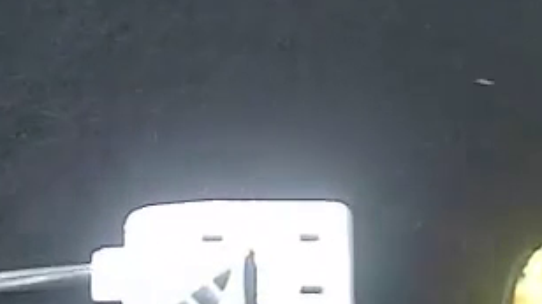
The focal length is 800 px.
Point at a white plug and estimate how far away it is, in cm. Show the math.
Position in the image: (301, 239)
Edges: (92, 268), (352, 268)
Span in pixels = 352 - 92 = 260 px
Real span ~ 6.0 cm
Depth = focal length * real span / span in pixels = 800 * 6.0 / 260 = 18.5 cm
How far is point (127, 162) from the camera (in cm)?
20.4
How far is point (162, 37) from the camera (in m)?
0.218
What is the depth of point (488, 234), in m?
0.222
